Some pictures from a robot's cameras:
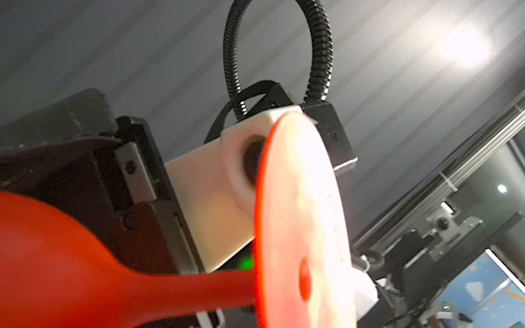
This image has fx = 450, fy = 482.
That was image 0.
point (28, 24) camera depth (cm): 64
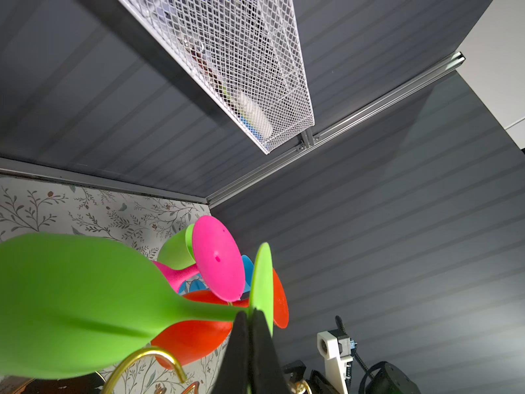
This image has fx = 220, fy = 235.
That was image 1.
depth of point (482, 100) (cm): 70
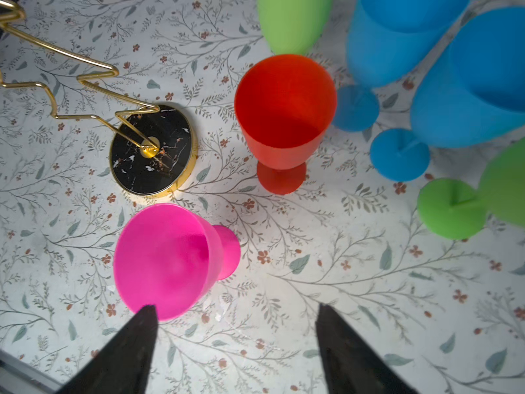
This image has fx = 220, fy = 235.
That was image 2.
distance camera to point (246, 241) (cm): 33
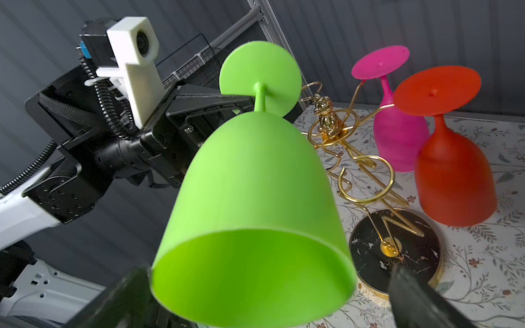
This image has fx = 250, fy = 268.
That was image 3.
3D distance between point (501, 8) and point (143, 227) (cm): 98
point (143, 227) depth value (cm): 81
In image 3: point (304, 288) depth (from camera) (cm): 12
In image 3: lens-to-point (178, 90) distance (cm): 25
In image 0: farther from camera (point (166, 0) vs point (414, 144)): point (414, 144)
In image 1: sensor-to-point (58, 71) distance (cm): 27
